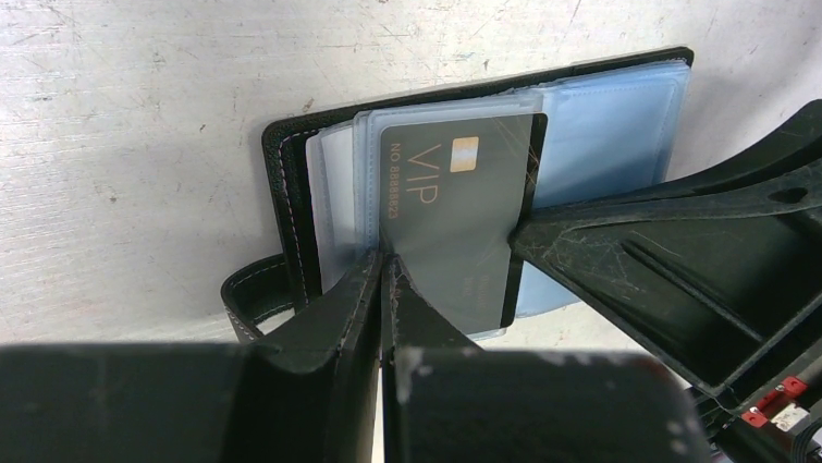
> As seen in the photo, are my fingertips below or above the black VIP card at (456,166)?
In the photo, the fingertips are below the black VIP card at (456,166).
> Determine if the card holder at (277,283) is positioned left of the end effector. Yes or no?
Yes
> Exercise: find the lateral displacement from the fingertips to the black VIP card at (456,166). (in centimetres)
2.3 cm right, more or less.
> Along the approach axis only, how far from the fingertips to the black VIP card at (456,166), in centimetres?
2.0 cm or so.
